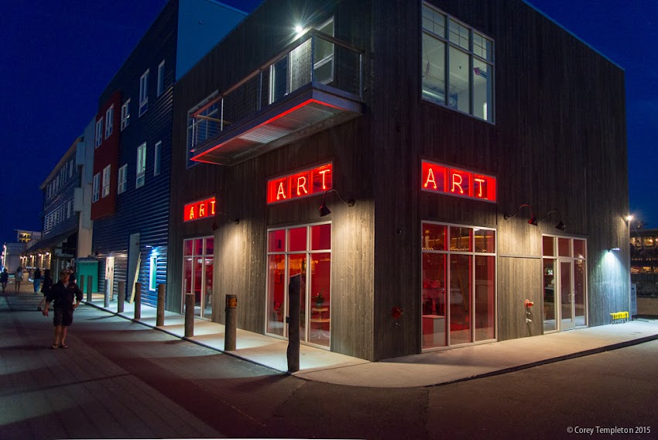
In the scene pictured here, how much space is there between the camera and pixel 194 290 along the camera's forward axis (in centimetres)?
1756

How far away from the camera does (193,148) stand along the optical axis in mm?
14445

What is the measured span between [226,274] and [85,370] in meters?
6.95

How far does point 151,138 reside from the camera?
73.0 feet

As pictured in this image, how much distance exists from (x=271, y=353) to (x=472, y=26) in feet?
30.4

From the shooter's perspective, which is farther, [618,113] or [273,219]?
[618,113]

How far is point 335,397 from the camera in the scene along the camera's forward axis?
6.94 metres

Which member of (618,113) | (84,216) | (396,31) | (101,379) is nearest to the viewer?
(101,379)

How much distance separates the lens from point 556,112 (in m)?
14.8

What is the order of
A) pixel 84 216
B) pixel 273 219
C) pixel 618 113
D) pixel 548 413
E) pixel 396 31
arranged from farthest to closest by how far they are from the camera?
pixel 84 216 → pixel 618 113 → pixel 273 219 → pixel 396 31 → pixel 548 413

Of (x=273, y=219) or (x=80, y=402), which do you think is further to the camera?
(x=273, y=219)

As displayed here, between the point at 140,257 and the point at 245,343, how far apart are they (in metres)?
13.2

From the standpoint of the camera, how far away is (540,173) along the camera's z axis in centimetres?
1397

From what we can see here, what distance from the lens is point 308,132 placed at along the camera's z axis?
38.2 ft

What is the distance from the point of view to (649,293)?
3316 cm

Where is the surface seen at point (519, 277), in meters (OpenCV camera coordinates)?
(4.98, 1.51, 12.75)

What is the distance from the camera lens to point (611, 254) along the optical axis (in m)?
16.6

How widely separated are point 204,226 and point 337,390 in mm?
11006

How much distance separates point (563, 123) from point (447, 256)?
7060 mm

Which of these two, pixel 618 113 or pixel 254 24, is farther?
pixel 618 113

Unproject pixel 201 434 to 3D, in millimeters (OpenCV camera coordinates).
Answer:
(-1401, 2355, 5355)

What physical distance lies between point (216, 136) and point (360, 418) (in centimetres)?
926

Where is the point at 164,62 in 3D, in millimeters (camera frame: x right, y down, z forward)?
(-7325, -7014, 21672)
